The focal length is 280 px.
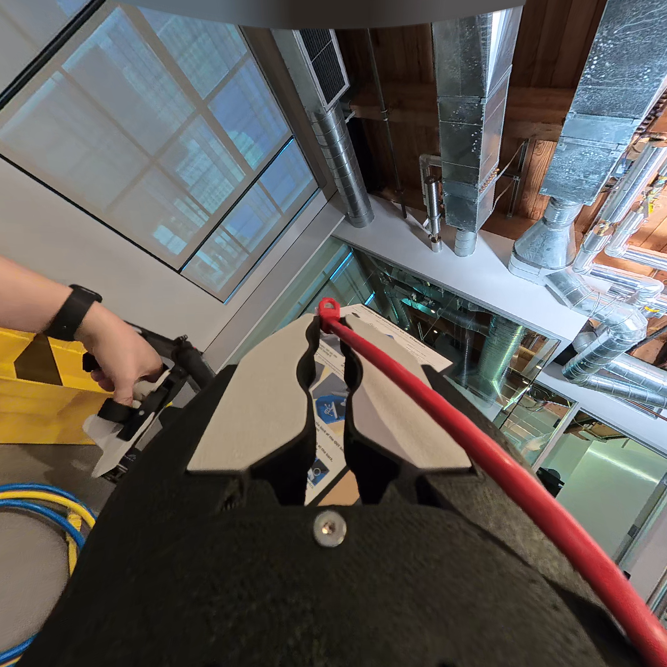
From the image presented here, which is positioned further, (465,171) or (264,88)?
(264,88)

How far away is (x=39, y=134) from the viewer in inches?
76.42

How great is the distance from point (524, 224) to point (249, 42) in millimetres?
3088

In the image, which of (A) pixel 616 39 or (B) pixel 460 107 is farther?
(B) pixel 460 107

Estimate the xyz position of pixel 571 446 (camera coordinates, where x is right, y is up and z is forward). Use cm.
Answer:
(337.8, -161.1, 397.6)

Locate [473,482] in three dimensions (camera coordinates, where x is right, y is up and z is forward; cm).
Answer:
(3.1, -3.3, 6.2)

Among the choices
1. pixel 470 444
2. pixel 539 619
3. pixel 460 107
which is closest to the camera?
pixel 539 619

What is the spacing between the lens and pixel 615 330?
86.88 inches

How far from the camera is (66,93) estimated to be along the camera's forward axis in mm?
1937

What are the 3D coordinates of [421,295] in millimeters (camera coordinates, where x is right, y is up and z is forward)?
(1436, 629, 4583)

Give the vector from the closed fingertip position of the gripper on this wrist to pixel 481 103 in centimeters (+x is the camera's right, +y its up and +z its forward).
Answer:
(85.2, 131.9, 146.4)

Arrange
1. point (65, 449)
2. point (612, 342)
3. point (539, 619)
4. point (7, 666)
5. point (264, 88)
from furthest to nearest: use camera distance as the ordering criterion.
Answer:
point (264, 88)
point (612, 342)
point (65, 449)
point (7, 666)
point (539, 619)

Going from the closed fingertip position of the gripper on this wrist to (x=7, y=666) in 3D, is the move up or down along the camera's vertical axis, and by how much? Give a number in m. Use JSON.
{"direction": "down", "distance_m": 0.263}

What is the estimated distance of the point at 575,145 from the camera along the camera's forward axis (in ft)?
5.124

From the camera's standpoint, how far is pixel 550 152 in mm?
2274

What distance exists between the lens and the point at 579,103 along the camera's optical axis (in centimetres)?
140.2

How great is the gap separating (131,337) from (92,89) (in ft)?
9.310

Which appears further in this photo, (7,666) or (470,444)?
(7,666)

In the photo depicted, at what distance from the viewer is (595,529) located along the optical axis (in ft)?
10.006

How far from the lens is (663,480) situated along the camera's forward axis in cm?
284.3

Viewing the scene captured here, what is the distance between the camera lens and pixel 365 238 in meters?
3.605

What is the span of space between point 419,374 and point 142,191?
127.47 inches

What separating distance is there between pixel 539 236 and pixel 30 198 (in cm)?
383.2

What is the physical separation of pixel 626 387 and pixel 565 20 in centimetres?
298.5

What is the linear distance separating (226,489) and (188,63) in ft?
11.076

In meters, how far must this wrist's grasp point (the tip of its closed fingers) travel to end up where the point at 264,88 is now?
3.629

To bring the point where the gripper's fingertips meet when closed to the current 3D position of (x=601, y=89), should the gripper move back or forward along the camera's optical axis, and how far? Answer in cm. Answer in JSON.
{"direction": "forward", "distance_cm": 116.7}
